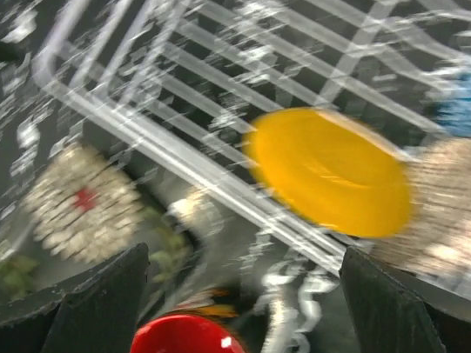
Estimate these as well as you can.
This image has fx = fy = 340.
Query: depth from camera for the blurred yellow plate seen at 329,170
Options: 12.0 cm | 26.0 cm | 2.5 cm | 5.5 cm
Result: 26.0 cm
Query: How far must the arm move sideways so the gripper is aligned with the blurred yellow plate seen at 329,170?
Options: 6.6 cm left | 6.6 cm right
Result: 6.6 cm right
